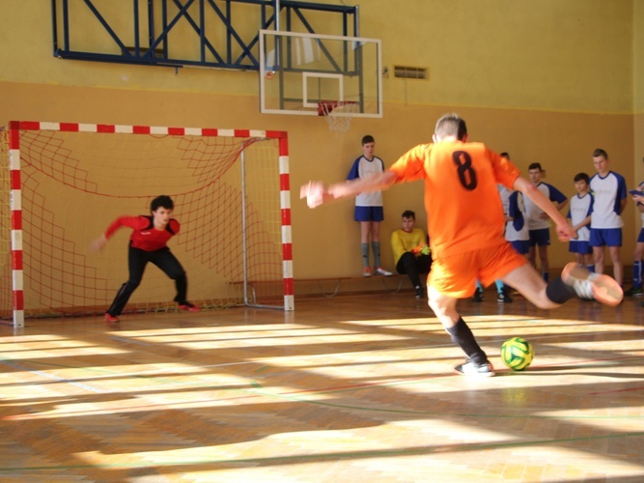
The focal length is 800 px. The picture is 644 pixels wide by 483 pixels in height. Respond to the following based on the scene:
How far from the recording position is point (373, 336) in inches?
307

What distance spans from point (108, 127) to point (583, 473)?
7936 mm

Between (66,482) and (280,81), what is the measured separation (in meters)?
9.06

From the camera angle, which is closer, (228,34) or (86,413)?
(86,413)

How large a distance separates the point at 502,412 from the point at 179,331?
489 centimetres

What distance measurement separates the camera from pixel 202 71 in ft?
38.9

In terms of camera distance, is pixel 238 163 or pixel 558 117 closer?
pixel 238 163

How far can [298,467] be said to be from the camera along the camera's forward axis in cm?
348

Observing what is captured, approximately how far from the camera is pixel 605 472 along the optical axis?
327 centimetres

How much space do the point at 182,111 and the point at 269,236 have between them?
89.8 inches

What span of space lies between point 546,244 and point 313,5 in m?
5.15

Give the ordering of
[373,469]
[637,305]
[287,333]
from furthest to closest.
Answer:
[637,305] > [287,333] > [373,469]

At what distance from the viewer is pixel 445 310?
5266 mm

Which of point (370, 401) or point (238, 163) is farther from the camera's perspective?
point (238, 163)

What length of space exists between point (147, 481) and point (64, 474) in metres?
0.41

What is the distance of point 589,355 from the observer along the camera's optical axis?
20.9ft

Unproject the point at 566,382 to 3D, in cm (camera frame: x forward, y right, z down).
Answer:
(524, 161, 93)

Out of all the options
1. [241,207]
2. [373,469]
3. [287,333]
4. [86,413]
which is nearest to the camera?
[373,469]

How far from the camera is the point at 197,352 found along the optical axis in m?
7.04

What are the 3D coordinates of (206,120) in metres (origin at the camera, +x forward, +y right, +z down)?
(11.87, -1.72, -1.80)

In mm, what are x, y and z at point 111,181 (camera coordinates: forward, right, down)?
(11285, -2970, -852)

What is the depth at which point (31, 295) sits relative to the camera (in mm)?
10786

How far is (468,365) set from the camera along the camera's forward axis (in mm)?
5585
